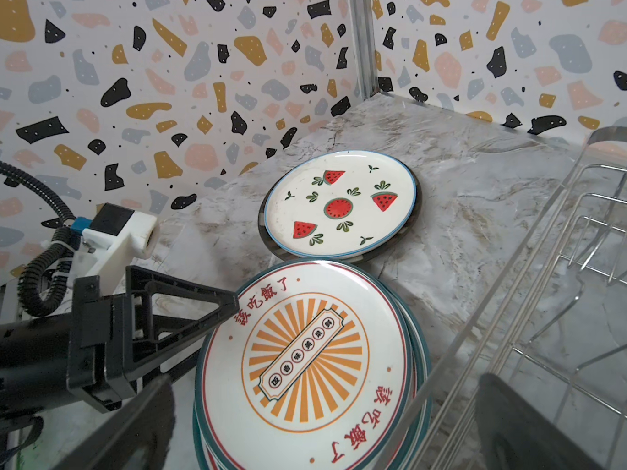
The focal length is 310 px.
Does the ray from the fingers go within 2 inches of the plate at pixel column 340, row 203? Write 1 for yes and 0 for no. 0
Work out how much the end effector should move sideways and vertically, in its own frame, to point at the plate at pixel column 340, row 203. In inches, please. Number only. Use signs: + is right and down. 0.9, 3.6
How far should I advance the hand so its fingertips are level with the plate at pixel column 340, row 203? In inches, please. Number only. 12.8
